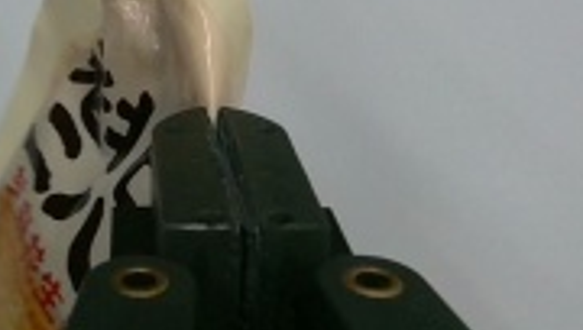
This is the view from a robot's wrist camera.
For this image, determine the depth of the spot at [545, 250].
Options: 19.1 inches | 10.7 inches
10.7 inches
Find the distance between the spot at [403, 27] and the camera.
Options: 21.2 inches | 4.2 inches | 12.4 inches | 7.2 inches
12.4 inches
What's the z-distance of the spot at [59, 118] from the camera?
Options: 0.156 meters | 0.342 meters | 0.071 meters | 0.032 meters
0.156 meters
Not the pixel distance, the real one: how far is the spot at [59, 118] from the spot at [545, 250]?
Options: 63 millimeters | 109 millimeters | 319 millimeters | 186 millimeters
186 millimeters
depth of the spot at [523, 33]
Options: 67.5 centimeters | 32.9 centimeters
32.9 centimeters
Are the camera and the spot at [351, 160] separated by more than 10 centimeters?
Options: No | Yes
Yes
